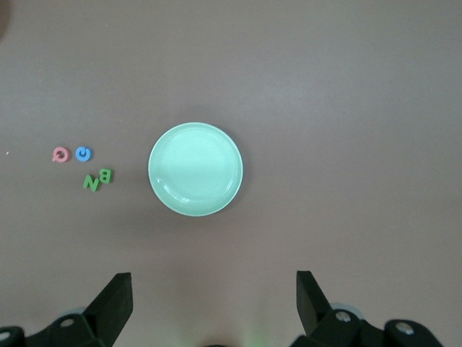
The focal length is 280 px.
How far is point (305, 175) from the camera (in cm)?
60.9
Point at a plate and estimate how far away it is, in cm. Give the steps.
Location: (195, 165)
Endpoints: (148, 169), (242, 169)
Size in pixels = 242 - 148 = 94 px
Physical size ≈ 19.8 cm
Distance = focal length * physical size / size in pixels = 280 * 19.8 / 94 = 59.0 cm
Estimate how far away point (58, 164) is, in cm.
61.3
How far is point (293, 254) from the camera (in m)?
0.638
